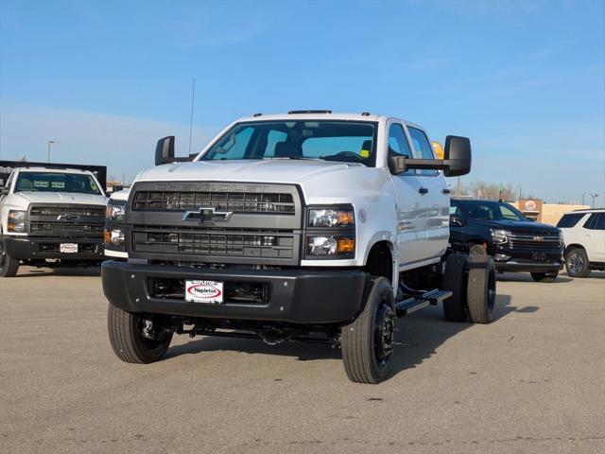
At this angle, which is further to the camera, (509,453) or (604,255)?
(604,255)

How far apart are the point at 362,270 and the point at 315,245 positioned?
0.59 meters

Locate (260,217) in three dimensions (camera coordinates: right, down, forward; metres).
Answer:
(-0.29, -0.07, 5.53)

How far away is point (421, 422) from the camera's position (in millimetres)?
4984

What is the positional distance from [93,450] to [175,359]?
8.64ft

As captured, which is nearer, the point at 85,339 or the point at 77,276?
the point at 85,339

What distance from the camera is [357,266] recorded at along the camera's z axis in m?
5.61

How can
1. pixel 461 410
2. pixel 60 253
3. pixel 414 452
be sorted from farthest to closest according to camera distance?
pixel 60 253 > pixel 461 410 > pixel 414 452

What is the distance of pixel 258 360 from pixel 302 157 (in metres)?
1.82

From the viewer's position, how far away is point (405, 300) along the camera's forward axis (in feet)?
24.8

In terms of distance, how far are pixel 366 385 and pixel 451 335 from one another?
2972 millimetres

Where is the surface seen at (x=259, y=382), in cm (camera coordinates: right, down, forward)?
(-33, 118, 604)

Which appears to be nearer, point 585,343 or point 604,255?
point 585,343

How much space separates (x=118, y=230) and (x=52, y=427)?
1.79m

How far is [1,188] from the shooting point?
14805 mm

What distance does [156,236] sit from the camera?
5.86 metres

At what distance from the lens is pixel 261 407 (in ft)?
17.4

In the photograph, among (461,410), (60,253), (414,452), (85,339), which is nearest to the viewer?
(414,452)

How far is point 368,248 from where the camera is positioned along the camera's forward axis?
5.75 metres

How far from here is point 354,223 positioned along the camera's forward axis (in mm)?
5582

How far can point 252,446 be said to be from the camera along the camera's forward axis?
173 inches

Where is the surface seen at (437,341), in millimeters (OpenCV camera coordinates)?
(1395, 1189, 8211)

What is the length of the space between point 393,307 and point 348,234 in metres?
0.96
